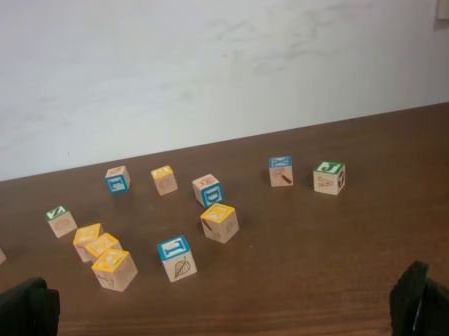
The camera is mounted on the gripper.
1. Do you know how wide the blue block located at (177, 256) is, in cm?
3.0cm.
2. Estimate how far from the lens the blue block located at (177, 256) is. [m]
0.327m.
